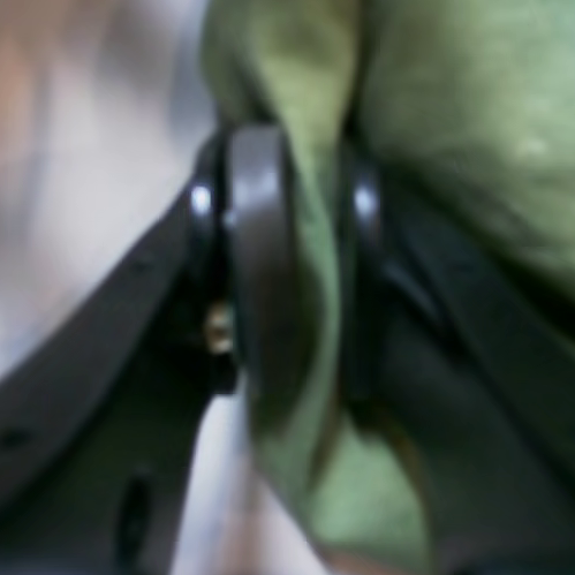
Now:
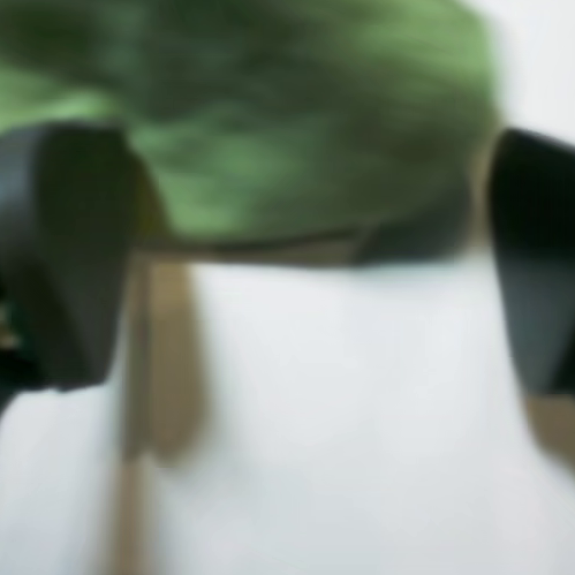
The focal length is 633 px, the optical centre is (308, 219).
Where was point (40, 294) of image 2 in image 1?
on the gripper
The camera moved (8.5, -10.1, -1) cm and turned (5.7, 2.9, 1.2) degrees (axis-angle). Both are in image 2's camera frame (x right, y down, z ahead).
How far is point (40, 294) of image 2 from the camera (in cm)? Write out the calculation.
Match in image 1: it moves with the camera, so can't triangulate
Depth by eye ≈ 7.4 cm
